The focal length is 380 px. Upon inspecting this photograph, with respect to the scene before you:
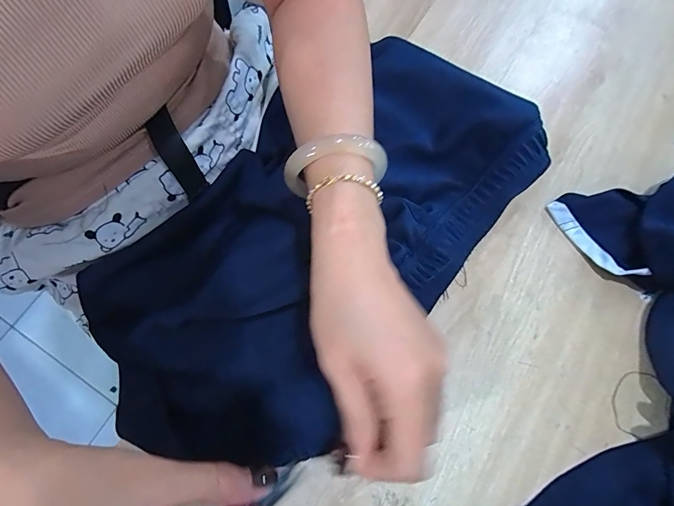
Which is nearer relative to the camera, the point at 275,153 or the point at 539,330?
the point at 539,330

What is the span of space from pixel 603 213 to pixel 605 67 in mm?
185

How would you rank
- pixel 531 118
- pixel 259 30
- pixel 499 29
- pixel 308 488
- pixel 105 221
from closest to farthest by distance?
pixel 308 488 < pixel 105 221 < pixel 531 118 < pixel 259 30 < pixel 499 29

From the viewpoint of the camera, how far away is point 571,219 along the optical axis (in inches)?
13.93

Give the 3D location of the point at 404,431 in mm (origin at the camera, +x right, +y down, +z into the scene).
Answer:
(31, 84, 183)

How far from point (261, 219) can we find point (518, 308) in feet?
0.76

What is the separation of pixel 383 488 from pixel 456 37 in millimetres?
446

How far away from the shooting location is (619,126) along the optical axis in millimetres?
401

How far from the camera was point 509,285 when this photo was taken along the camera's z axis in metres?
0.34

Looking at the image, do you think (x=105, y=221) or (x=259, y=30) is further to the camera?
(x=259, y=30)

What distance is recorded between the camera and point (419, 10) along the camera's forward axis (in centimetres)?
51.4

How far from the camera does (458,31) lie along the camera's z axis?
0.44 metres

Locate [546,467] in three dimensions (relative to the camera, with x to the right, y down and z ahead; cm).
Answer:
(15.1, 15.6, 29.3)

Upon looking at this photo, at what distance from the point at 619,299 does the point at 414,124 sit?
23.0cm

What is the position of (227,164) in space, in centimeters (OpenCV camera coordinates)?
(-10.9, -8.7, 37.0)

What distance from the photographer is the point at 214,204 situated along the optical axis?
0.36 metres

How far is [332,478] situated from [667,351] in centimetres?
27.5

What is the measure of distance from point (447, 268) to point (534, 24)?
12.55 inches

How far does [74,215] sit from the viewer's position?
1.045ft

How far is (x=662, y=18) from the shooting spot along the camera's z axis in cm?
45.0

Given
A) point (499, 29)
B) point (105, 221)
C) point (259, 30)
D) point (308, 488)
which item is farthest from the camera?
point (499, 29)

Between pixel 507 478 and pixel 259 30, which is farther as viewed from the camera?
pixel 259 30

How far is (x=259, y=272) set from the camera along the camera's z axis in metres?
0.32
